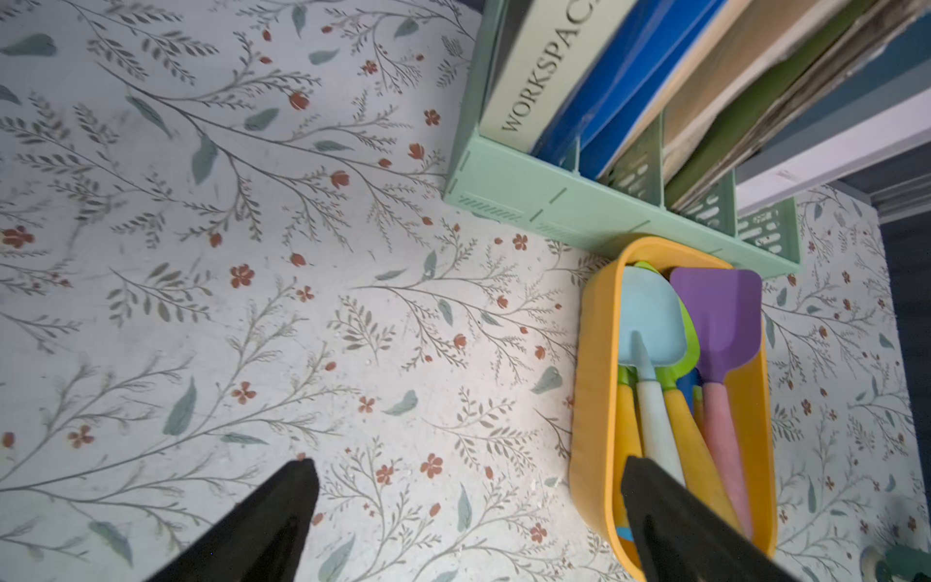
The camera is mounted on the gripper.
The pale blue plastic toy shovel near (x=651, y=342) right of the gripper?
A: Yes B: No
A
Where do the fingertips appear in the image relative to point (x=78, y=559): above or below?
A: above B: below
A
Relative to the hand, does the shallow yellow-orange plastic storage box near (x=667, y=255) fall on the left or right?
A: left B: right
B
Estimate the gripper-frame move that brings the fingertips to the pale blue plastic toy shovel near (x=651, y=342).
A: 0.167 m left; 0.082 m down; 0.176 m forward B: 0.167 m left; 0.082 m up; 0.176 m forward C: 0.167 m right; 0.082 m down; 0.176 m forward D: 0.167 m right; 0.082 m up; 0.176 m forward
C
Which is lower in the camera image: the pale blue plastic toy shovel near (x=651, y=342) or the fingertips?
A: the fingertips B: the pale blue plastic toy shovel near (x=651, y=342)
A
